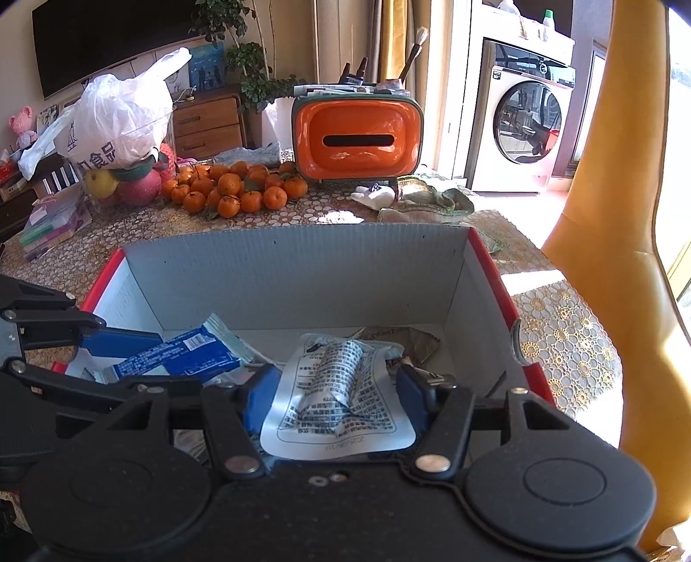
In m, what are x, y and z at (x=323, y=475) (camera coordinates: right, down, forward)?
(-0.004, 0.036, 0.052)

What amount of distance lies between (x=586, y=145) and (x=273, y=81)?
1.449 m

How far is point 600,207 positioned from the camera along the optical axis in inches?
15.26

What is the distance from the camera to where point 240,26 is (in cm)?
117.1

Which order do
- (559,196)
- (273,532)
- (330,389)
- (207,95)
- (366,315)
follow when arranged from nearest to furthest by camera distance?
1. (273,532)
2. (330,389)
3. (366,315)
4. (207,95)
5. (559,196)

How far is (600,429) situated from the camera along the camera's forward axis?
202mm

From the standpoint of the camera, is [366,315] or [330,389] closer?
[330,389]

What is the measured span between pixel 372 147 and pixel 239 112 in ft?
4.206

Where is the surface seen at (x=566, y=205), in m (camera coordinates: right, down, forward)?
(0.396, -0.140, 0.471)

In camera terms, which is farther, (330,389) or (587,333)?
(587,333)

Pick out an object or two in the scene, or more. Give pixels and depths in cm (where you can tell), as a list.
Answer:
- crumpled white printed pouch (335, 399): 13.2 cm
- orange tissue holder (357, 138): 43.4 cm
- cloth (429, 201): 38.6 cm
- yellow chair (616, 216)

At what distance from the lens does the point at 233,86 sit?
1458mm

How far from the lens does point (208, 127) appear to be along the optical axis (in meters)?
1.389

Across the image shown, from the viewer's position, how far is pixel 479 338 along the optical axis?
0.676 ft

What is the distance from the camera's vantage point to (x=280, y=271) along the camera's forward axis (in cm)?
24.3

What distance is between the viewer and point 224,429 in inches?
2.54

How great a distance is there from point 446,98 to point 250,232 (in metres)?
1.369

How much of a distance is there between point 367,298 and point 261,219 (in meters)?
0.234
